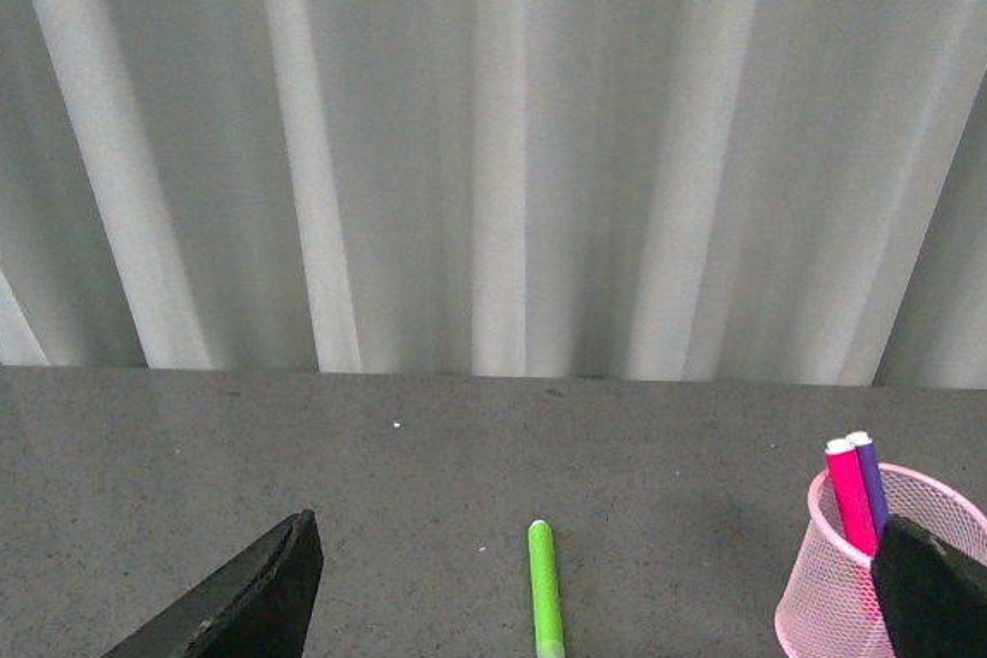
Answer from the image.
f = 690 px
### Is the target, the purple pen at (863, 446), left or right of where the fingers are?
right

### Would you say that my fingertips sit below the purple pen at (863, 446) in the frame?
yes

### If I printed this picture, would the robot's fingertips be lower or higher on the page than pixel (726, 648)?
higher

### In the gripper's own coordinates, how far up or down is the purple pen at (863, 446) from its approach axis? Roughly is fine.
down 13 cm

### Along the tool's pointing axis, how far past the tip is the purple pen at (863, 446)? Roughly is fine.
22 cm

